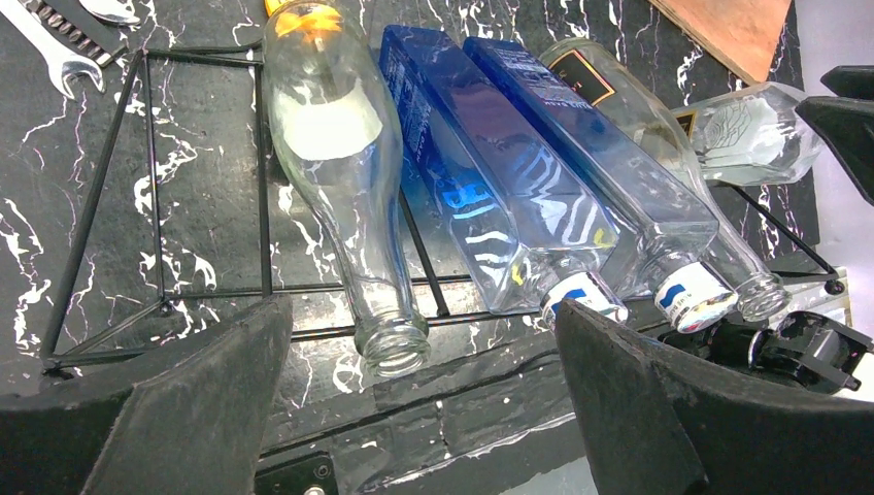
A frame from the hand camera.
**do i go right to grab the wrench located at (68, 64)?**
nope

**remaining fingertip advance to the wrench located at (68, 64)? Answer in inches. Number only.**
9.2

